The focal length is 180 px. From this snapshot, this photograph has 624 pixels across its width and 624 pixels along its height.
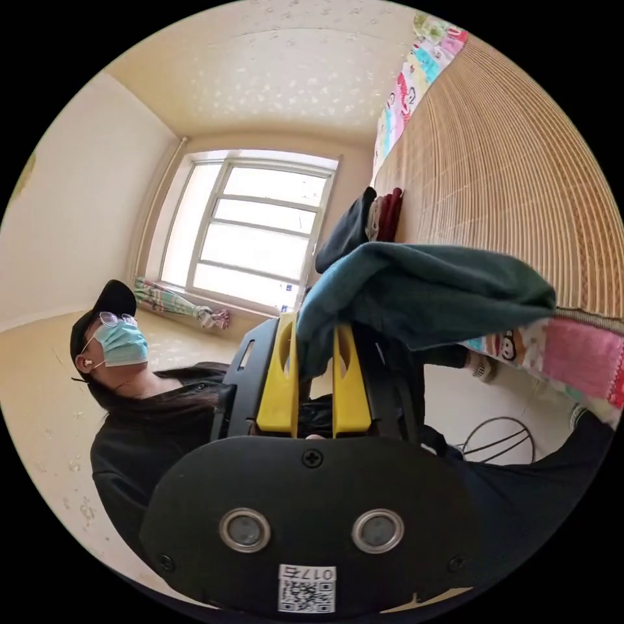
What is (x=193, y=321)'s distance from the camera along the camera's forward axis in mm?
1727

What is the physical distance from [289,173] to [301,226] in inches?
27.22

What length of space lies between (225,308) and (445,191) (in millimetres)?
1910

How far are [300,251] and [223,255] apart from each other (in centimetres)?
86.7

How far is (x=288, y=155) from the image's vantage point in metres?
1.43

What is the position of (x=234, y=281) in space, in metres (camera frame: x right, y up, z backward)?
(-0.839, 0.416, -1.855)

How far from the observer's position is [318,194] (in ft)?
5.44

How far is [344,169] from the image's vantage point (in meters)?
1.40

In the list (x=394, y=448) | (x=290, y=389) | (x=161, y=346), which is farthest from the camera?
(x=161, y=346)

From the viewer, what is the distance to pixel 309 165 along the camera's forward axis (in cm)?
152.6

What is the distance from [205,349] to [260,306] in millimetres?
691

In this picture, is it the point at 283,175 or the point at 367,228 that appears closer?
the point at 367,228

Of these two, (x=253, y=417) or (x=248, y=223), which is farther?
(x=248, y=223)

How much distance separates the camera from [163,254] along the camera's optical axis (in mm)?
1845

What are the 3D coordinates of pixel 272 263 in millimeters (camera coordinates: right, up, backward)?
(-414, 575, -1802)

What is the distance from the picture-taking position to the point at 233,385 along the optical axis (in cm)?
7.2

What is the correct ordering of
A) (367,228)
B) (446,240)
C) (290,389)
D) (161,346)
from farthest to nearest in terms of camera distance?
1. (161,346)
2. (367,228)
3. (446,240)
4. (290,389)

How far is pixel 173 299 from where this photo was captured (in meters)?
1.62

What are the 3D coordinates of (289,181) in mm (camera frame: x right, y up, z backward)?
(-246, 1500, -1651)

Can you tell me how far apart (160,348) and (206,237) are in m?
1.35

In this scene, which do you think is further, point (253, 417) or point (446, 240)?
point (446, 240)

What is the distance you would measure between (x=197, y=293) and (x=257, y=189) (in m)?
1.37

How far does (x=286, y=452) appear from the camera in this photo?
4.5 cm
